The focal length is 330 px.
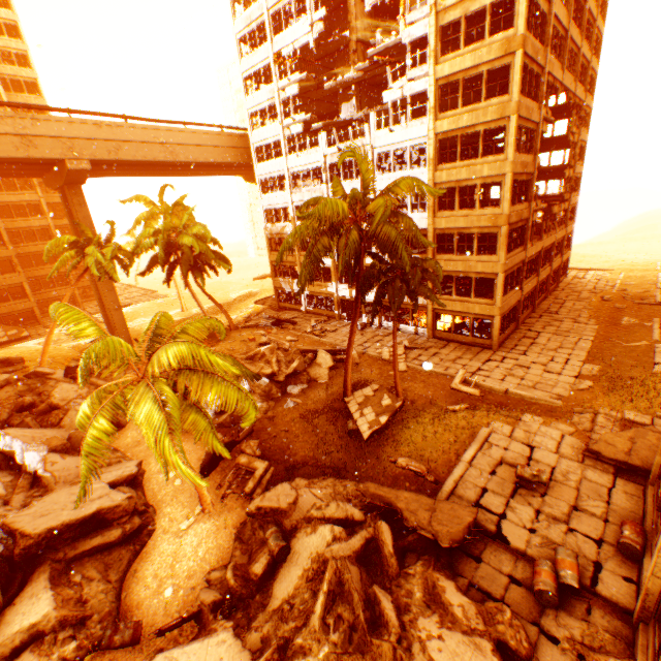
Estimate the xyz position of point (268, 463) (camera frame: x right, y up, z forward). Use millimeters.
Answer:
(-2514, -5340, 13297)

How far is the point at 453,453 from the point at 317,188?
25259 millimetres

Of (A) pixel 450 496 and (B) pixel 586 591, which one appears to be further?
(A) pixel 450 496

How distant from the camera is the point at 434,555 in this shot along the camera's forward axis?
31.8ft

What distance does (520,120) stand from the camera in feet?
64.3

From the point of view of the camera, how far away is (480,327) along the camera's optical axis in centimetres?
2416

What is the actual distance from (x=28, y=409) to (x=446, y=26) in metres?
33.2

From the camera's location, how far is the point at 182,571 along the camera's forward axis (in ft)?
35.4

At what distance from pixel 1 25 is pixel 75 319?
62.3 metres

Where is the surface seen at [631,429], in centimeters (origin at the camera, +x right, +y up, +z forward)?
(1211, -397, 1330)

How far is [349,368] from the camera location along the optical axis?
60.6 feet

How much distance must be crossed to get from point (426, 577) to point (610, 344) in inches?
895

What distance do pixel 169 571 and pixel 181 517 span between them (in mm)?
1855

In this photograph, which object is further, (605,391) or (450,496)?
(605,391)

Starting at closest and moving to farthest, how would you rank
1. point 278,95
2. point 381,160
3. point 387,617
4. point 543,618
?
point 387,617, point 543,618, point 278,95, point 381,160

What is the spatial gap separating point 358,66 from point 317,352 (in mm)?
21082

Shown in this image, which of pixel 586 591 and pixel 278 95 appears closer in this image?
pixel 586 591

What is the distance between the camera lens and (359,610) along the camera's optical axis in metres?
8.00

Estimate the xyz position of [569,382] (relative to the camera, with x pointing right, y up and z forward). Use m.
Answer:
(13.84, -3.02, 19.12)

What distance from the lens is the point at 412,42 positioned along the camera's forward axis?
2241 cm

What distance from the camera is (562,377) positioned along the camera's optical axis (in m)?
19.7

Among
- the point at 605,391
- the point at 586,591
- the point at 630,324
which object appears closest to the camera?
the point at 586,591

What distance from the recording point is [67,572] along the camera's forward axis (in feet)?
32.7
